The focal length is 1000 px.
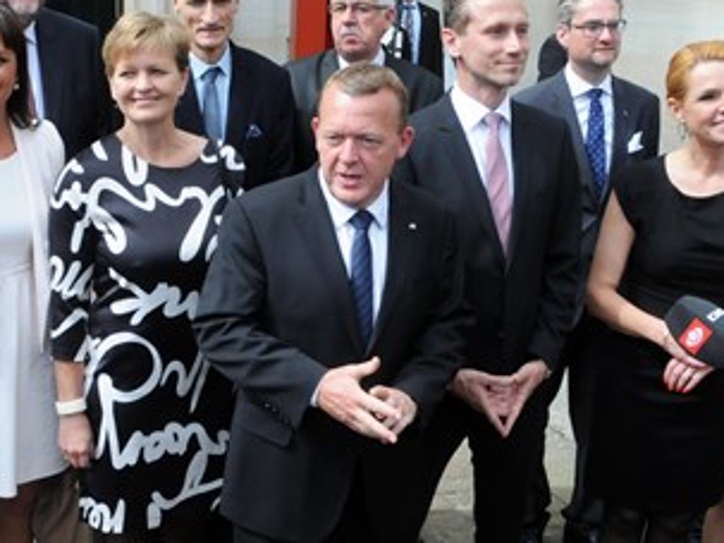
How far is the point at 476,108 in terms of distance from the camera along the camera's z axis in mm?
3222

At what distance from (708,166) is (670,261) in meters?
0.34

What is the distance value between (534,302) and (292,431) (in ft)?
3.38

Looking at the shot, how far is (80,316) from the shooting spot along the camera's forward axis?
285 cm

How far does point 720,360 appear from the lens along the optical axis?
2605mm

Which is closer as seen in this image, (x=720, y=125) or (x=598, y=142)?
(x=720, y=125)

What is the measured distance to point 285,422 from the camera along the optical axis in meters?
2.62

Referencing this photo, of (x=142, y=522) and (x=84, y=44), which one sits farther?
(x=84, y=44)

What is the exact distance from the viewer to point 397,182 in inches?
111

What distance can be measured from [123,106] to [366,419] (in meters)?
1.16

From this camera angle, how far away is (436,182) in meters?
3.16

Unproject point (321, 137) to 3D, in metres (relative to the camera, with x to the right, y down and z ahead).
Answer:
(-0.11, -0.35, 2.64)

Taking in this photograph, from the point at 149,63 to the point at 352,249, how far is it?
2.62 feet

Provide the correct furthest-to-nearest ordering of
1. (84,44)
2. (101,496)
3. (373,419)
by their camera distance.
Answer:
(84,44) > (101,496) > (373,419)

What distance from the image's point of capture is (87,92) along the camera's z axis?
363 cm

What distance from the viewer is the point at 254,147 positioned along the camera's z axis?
3848mm

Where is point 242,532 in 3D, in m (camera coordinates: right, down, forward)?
(-0.34, 0.73, 2.78)

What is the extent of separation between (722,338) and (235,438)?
4.21ft

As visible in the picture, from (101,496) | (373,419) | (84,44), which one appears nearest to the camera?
(373,419)

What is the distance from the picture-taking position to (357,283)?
8.79 ft

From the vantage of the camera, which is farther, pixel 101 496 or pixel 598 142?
pixel 598 142

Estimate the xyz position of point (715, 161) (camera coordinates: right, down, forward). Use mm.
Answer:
(1119, -350, 3352)

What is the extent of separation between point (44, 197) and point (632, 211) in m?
1.86
